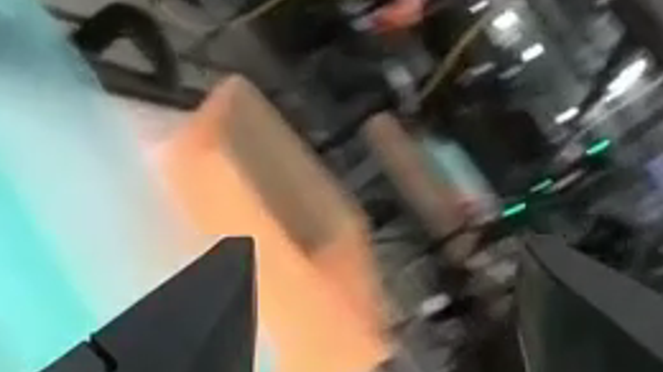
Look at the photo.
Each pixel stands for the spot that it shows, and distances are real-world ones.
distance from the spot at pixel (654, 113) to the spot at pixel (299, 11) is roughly 205.0 cm
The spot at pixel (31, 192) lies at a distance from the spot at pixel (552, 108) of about 435.7 cm.
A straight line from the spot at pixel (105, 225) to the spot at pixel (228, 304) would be 39.1 cm long.
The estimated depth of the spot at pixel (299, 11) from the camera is 471.2 cm.
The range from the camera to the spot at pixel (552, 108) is 455.6 cm.
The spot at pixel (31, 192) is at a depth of 44.3 cm.
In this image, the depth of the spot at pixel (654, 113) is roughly 455.4 cm.
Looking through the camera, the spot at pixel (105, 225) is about 45.8 cm away.
